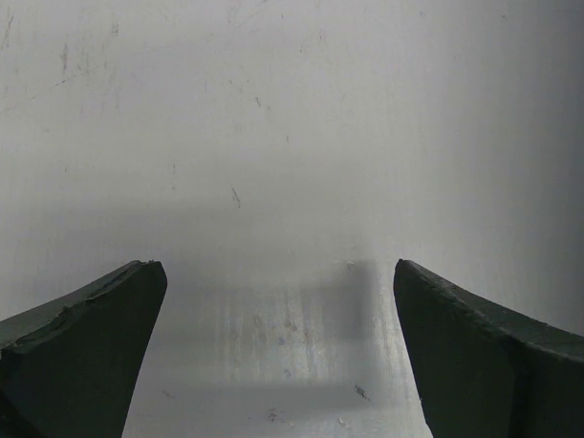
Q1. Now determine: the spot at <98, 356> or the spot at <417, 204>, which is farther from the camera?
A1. spot at <417, 204>

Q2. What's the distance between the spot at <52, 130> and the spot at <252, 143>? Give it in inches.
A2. 3.4

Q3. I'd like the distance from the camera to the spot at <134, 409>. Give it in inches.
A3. 5.9

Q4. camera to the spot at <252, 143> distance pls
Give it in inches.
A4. 6.9

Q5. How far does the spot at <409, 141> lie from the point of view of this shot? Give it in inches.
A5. 7.1

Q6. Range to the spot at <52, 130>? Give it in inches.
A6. 6.8

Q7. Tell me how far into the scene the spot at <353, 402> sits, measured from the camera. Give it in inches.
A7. 6.3

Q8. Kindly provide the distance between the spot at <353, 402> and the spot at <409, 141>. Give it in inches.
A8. 4.3

